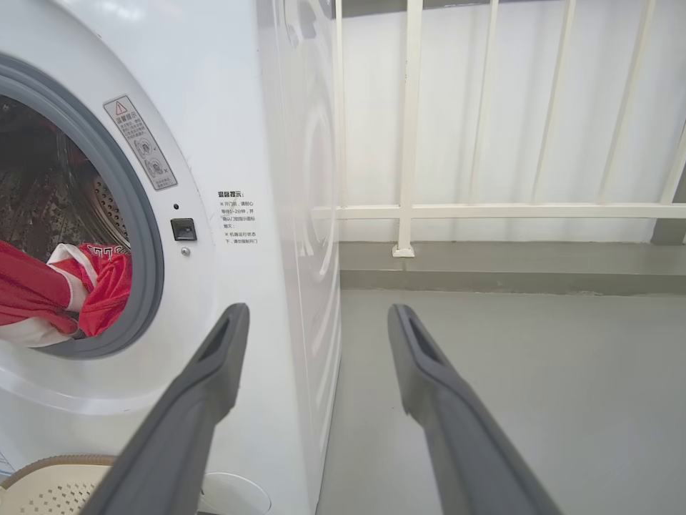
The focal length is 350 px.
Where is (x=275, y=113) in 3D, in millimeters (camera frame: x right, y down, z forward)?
(-55, -114, 283)

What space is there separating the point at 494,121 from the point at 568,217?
0.38 m

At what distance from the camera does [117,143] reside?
0.29m

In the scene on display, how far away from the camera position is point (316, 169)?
46.1cm

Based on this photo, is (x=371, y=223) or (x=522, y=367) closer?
(x=522, y=367)

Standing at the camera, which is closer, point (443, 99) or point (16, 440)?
point (16, 440)

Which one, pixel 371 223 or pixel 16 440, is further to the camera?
pixel 371 223

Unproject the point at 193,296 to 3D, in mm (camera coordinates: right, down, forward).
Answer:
(-155, 39, 345)

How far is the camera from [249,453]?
1.330 ft

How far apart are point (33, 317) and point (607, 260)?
142.2 cm

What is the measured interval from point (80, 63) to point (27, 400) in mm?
438

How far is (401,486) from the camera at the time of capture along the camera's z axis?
1.809 feet

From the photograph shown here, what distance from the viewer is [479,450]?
64mm

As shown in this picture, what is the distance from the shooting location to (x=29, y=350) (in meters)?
0.40

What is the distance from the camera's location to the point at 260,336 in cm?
33.4

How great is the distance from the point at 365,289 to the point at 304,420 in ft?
2.57

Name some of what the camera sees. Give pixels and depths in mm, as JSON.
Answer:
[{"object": "white railing", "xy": [408, 144], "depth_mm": 1117}]

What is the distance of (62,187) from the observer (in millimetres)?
658
